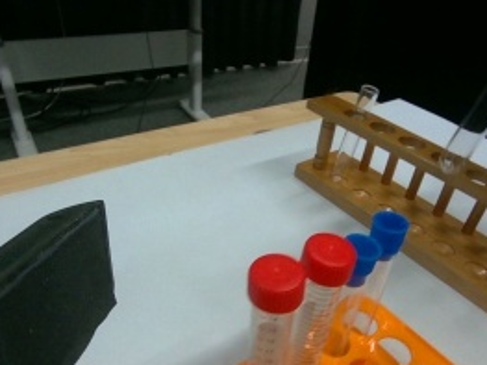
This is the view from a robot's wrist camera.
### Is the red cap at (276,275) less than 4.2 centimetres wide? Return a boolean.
true

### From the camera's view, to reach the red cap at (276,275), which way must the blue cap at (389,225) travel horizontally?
left

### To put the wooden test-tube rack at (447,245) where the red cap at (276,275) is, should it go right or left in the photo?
left

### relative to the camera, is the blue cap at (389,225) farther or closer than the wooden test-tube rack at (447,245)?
closer

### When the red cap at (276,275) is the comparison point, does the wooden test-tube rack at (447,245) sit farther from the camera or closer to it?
farther

